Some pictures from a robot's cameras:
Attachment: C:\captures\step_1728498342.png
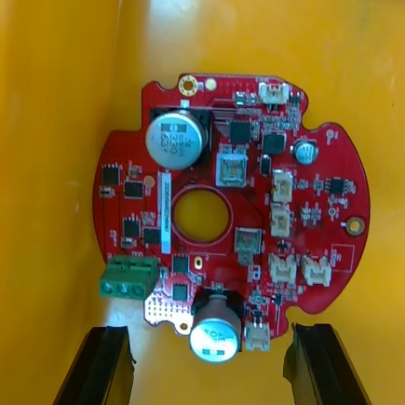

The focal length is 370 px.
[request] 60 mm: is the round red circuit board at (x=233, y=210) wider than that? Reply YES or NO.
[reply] YES
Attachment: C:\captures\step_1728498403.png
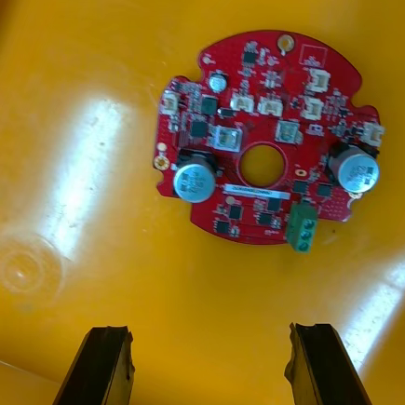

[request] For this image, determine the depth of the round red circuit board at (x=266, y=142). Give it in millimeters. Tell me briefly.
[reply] 150 mm.
